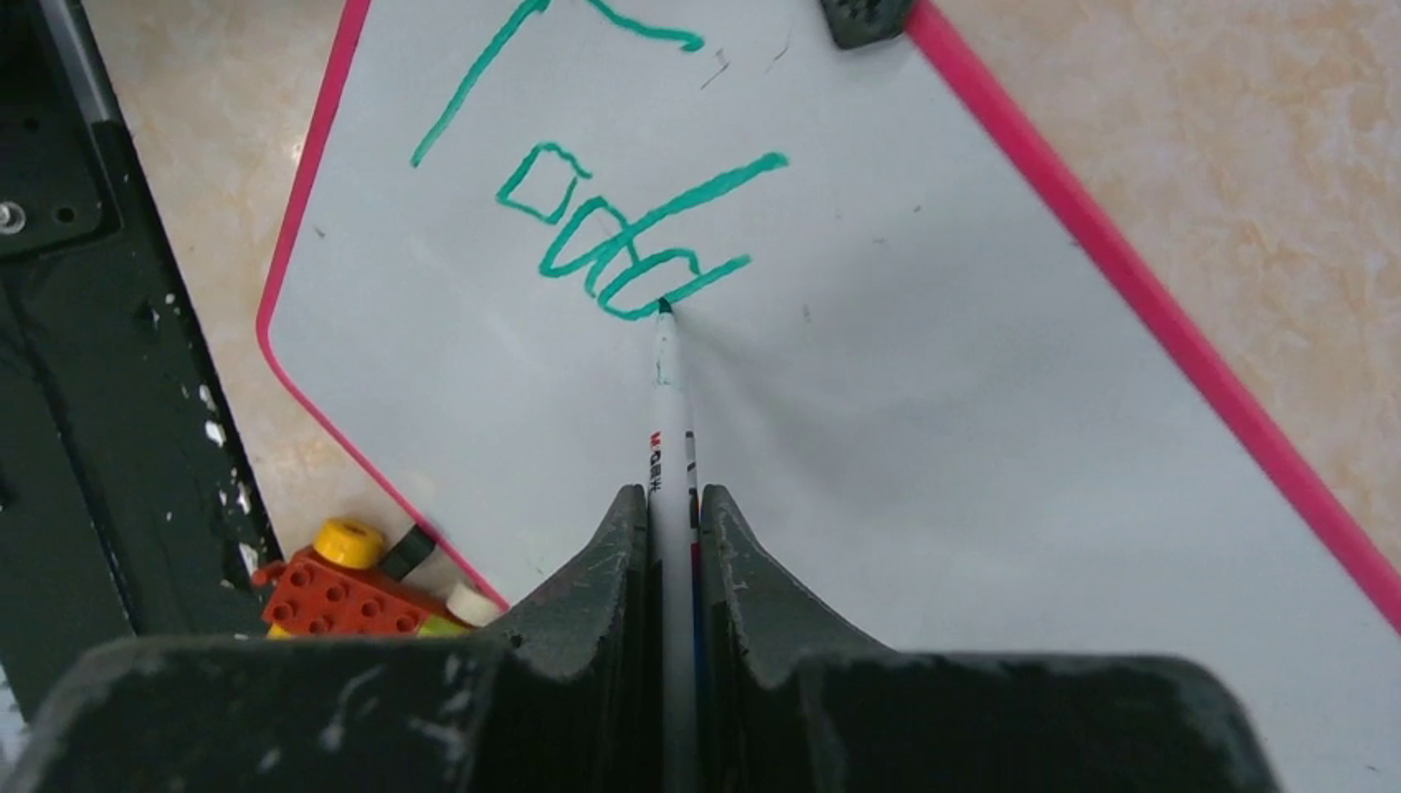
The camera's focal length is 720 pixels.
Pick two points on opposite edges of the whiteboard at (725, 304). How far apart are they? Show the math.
Physical size ~ 27.0 cm
Opposite edges: (292, 201), (1280, 438)
Size in pixels = sqrt((1280 - 292)**2 + (438 - 201)**2) = 1016 px
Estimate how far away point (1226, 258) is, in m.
0.390
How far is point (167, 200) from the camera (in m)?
0.319
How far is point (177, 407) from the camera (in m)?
0.319
